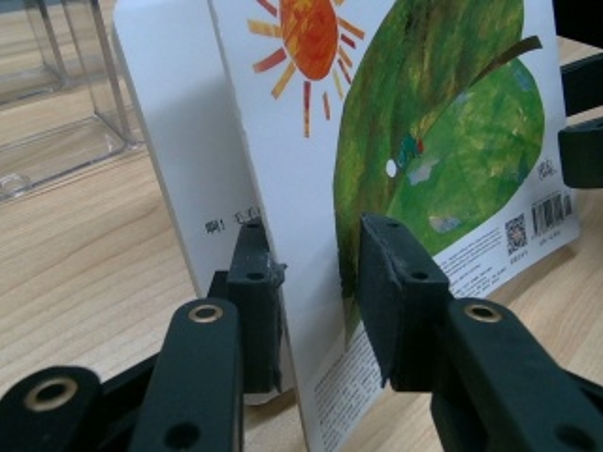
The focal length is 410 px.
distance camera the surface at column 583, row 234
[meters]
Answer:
0.220 metres.
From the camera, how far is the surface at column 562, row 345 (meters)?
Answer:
0.170 metres.
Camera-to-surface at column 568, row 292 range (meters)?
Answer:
0.191 metres.
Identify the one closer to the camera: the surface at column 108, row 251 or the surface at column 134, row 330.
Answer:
The surface at column 134, row 330.
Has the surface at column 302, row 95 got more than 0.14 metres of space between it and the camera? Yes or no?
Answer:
No.
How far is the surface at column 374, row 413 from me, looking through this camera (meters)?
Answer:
0.143 metres.
